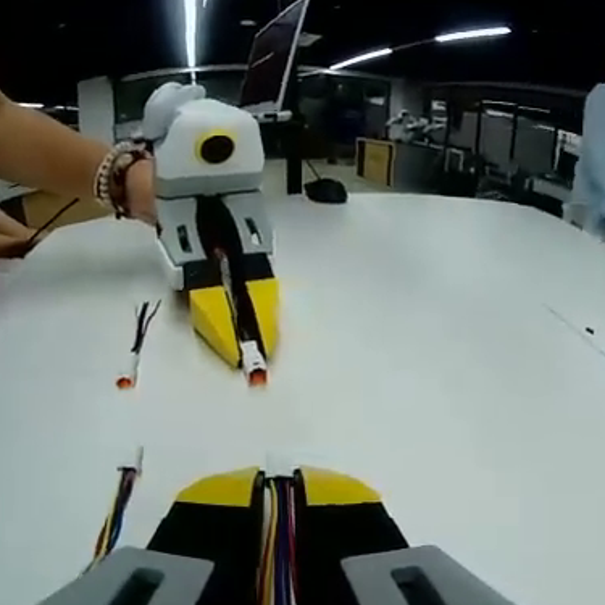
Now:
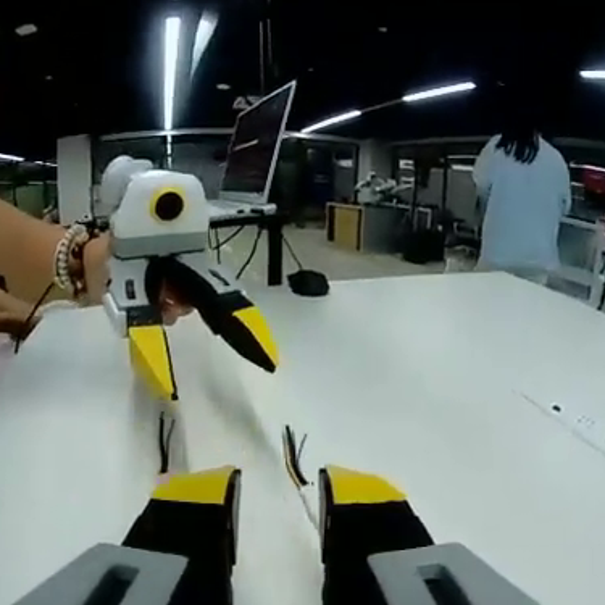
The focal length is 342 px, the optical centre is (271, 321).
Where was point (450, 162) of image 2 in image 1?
[485, 107]
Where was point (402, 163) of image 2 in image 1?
[435, 104]
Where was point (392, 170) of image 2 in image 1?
[425, 110]
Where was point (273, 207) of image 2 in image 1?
[288, 113]
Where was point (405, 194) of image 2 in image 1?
[437, 134]
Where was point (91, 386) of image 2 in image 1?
[84, 283]
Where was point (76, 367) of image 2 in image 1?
[74, 268]
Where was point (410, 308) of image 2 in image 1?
[433, 221]
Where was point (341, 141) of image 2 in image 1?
[371, 78]
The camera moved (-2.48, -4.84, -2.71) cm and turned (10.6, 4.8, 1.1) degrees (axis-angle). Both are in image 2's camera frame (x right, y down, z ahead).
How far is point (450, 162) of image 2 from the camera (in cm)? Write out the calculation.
Same point in image 1: (485, 107)
Lens distortion: too large to triangulate
Depth by eye ≈ 457.7 cm
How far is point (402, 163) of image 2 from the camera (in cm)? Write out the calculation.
Same point in image 1: (435, 104)
Lens distortion: too large to triangulate
Depth by eye ≈ 520.4 cm
